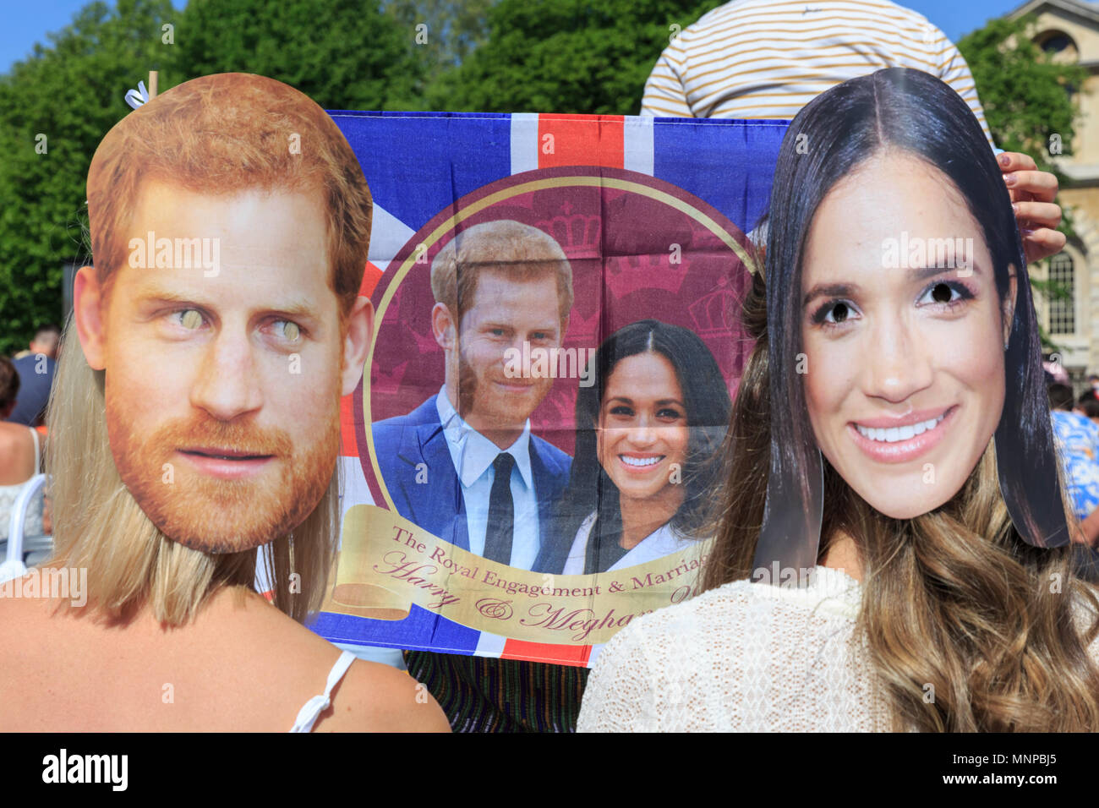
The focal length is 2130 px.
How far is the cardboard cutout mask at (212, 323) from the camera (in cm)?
125.0
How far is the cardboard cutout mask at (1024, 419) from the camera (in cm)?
124.8
